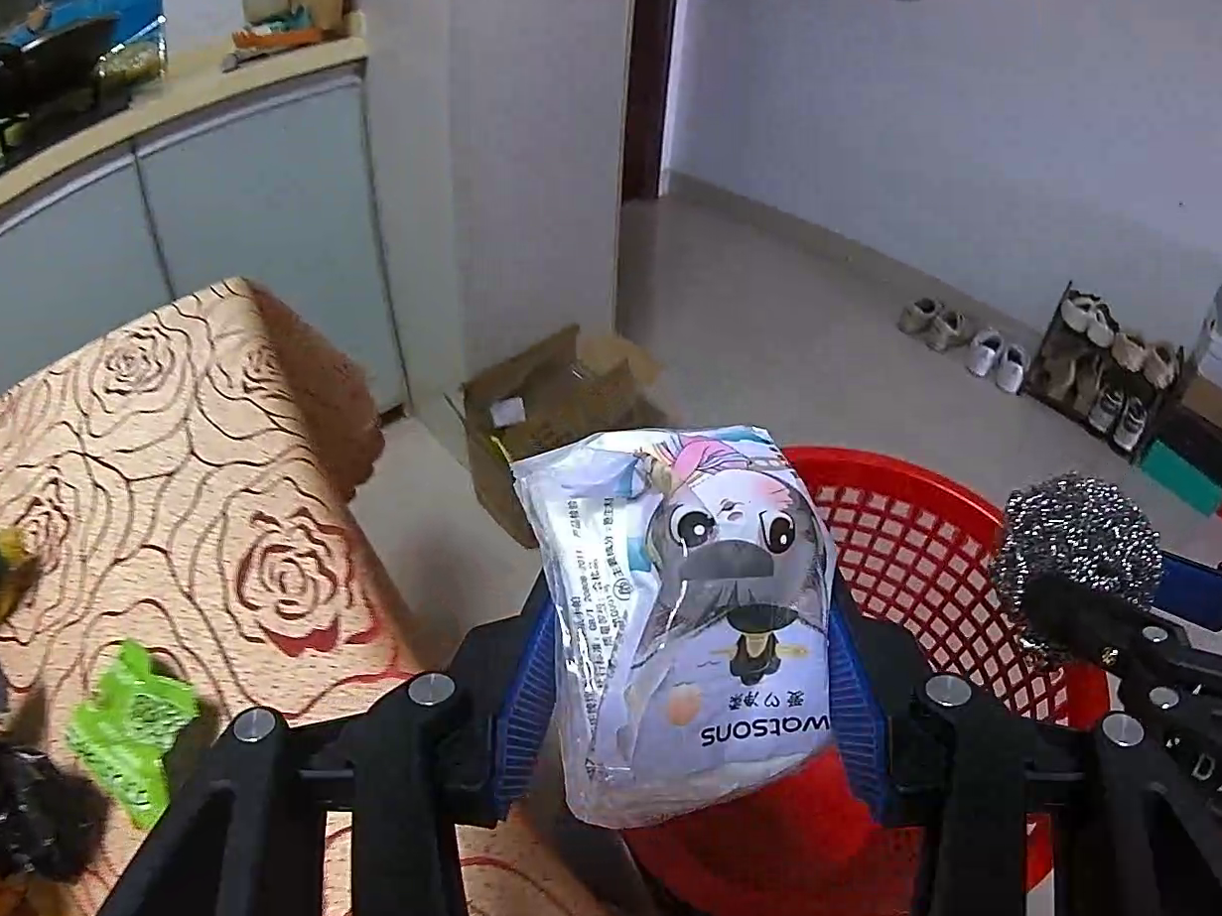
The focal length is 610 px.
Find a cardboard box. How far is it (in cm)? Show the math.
Location: (579, 381)
Endpoints: (475, 489), (631, 343)
Size in pixels = √((631 − 475)² + (489 − 343)²) = 214 px
Actual size ≈ 37.2 cm
Depth = focal length × actual size / size in pixels = 610 × 37.2 / 214 = 106.0 cm
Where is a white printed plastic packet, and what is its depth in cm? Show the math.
Location: (689, 556)
Endpoints: (561, 639), (828, 595)
Size in pixels = √((828 − 561)² + (639 − 595)²) = 271 px
Actual size ≈ 4.7 cm
Depth = focal length × actual size / size in pixels = 610 × 4.7 / 271 = 10.6 cm
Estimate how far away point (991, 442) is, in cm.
135.1
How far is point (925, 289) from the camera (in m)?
1.81
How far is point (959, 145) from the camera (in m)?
1.52
